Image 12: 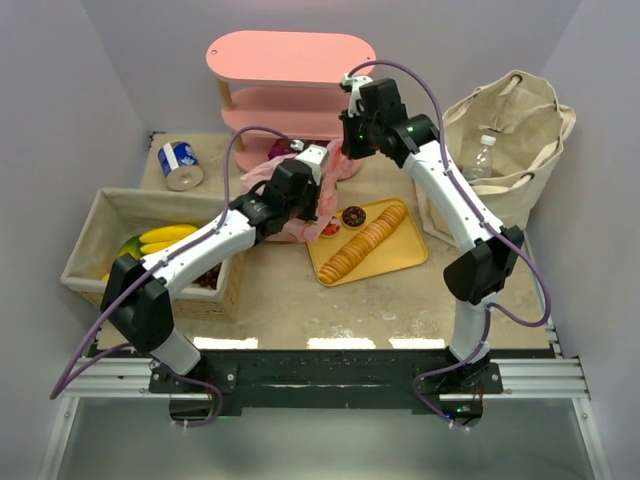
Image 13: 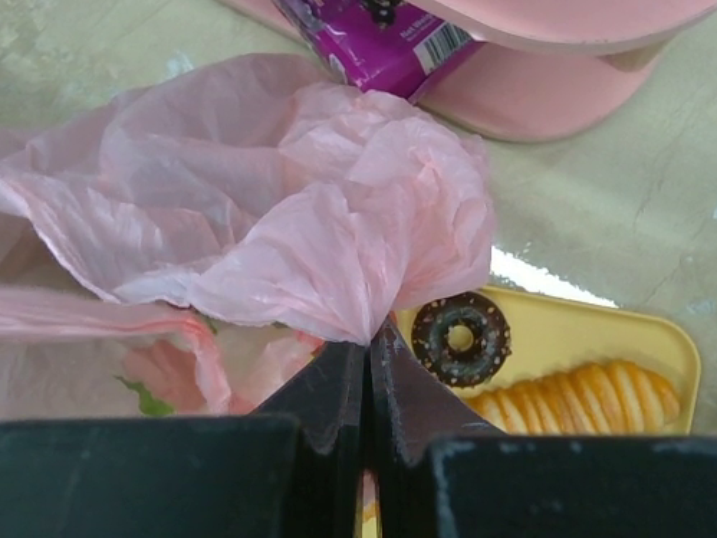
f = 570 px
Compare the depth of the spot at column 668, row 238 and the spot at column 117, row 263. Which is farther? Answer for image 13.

spot at column 668, row 238

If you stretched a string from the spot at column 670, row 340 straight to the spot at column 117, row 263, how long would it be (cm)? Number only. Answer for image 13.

36.2

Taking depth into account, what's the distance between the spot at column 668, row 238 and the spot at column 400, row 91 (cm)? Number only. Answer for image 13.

21.7

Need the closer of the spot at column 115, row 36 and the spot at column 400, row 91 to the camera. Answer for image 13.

spot at column 400, row 91

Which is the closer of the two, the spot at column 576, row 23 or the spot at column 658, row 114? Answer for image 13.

spot at column 576, row 23

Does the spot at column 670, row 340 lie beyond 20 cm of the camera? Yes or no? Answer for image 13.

Yes

